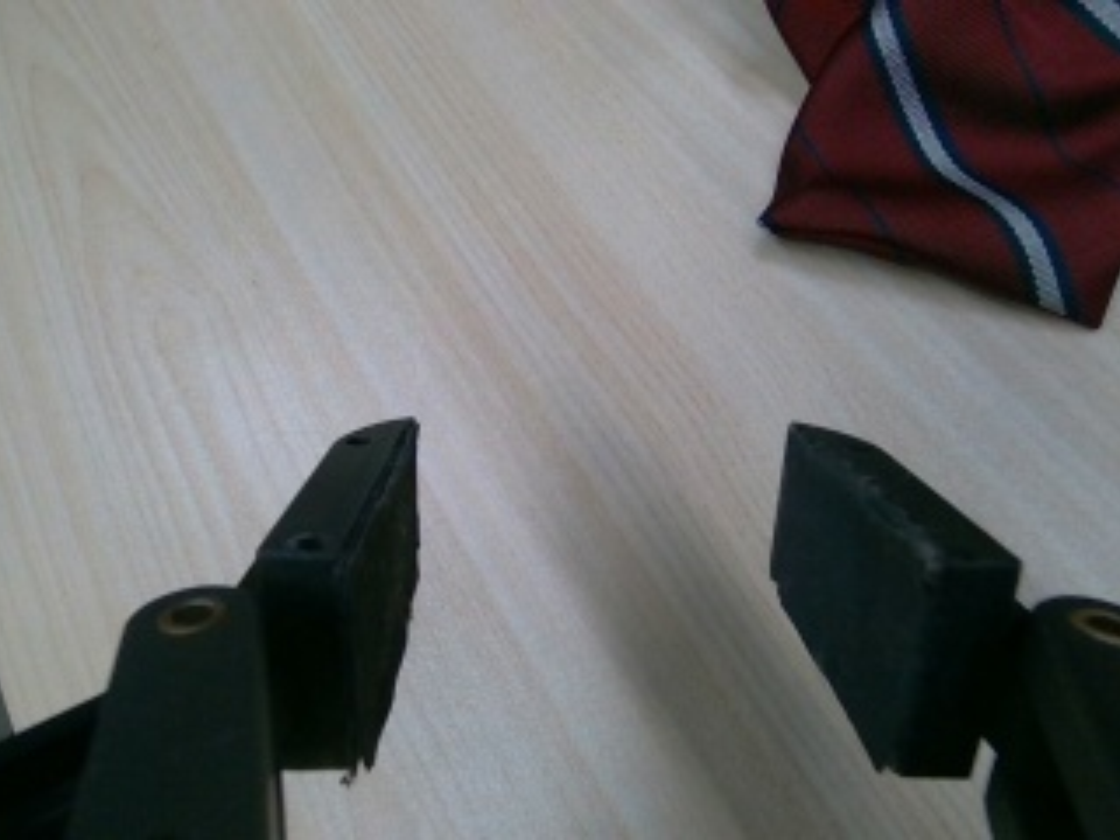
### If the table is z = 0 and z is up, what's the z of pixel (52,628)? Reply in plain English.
Its height is 0.000 m.

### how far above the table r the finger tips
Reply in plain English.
The tips are 0.035 m up.

